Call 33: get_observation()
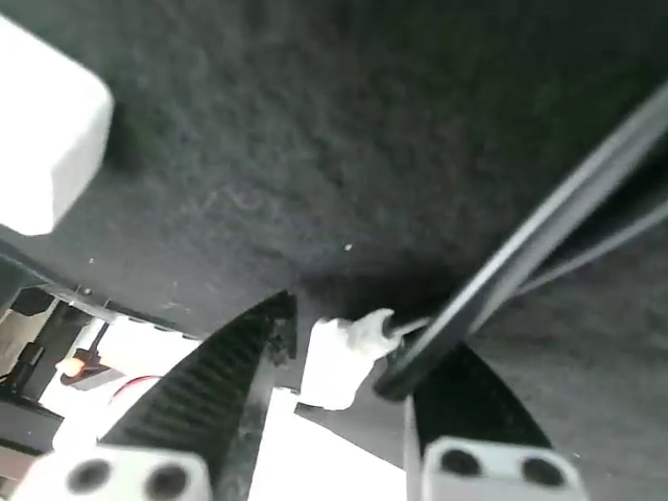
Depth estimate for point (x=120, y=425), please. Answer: Approximately 8.6 centimetres.
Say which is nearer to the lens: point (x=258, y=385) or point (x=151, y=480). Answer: Point (x=151, y=480).
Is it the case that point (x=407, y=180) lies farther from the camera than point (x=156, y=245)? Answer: no
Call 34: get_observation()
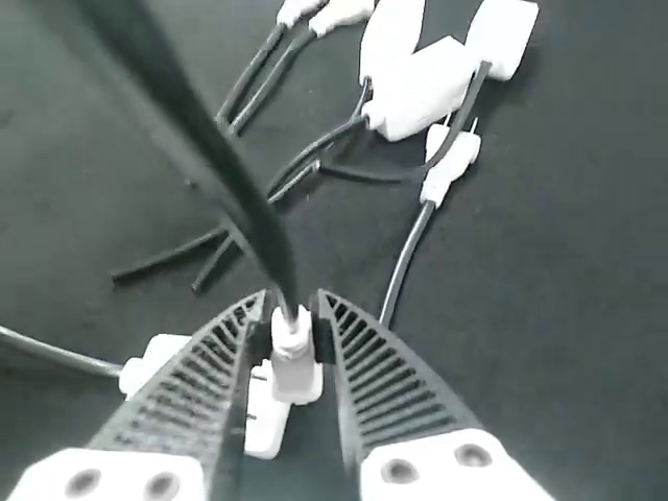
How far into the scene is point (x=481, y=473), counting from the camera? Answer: I'd say 7.4 centimetres.
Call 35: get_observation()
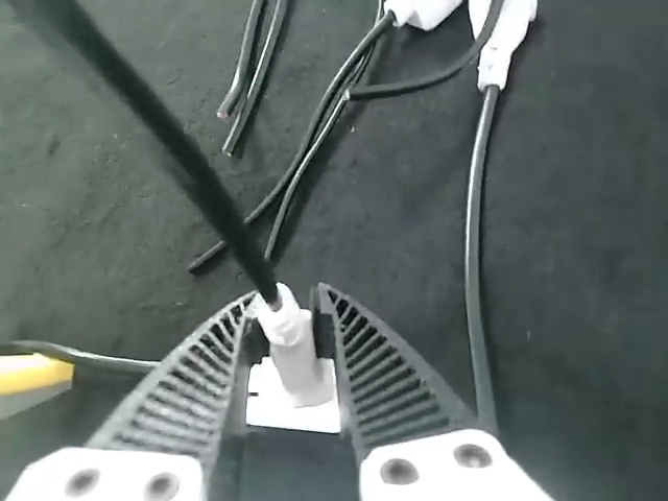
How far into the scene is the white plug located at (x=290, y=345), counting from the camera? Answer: The camera is 11.8 centimetres from the white plug located at (x=290, y=345).
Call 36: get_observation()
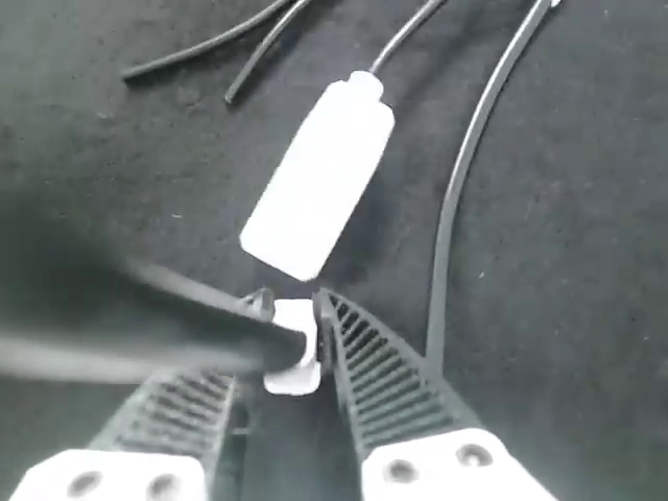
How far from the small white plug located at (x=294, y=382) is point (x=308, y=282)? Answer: Estimated: 3.3 centimetres.
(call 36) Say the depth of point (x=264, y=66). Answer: Estimated at 15.0 centimetres.
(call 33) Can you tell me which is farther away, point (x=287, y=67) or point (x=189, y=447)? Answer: My answer is point (x=189, y=447).
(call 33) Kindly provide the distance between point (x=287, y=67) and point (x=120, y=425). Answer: Estimated: 6.9 centimetres.
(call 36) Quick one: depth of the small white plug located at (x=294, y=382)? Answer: 11.5 centimetres or so.
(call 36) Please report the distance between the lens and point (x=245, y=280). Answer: Somewhere near 14.0 centimetres.
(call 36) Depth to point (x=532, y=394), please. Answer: About 13.4 centimetres.
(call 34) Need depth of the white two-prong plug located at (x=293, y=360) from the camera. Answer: About 12.1 centimetres from the camera.
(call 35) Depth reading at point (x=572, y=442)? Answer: Around 12.8 centimetres.
